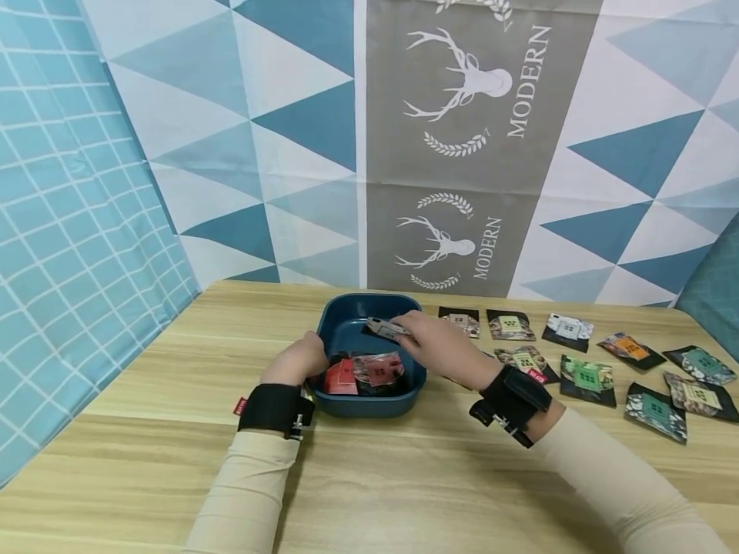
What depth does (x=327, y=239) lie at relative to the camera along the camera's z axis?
71.2cm

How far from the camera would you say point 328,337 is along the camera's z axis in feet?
2.015

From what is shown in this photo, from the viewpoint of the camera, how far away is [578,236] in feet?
2.015

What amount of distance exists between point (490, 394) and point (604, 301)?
0.485m

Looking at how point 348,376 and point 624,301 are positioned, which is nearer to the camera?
point 348,376

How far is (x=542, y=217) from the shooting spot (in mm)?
606

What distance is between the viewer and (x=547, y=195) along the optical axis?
0.580 metres

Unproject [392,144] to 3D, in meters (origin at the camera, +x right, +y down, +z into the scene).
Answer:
(0.038, -0.236, 0.572)

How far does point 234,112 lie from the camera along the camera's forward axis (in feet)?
1.935

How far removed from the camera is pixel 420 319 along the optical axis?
43.0 centimetres

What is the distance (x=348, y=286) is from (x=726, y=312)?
0.721 meters

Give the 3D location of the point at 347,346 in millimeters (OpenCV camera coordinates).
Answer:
(-36, 128, 606)

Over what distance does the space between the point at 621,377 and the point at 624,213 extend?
0.304 meters

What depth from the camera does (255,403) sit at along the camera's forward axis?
0.394m

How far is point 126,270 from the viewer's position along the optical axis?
24.14 inches

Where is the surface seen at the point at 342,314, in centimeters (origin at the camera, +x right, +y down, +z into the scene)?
(-4.5, 7.2, 62.5)

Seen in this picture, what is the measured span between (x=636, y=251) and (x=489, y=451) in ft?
1.588

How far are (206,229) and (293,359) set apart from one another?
0.418m

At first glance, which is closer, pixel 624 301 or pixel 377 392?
pixel 377 392

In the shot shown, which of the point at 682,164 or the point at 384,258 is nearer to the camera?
the point at 682,164

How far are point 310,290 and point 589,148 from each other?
1.891ft

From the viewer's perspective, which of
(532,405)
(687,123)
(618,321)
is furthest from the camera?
(618,321)

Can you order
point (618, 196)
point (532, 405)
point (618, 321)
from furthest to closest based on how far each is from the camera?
point (618, 321) > point (618, 196) > point (532, 405)
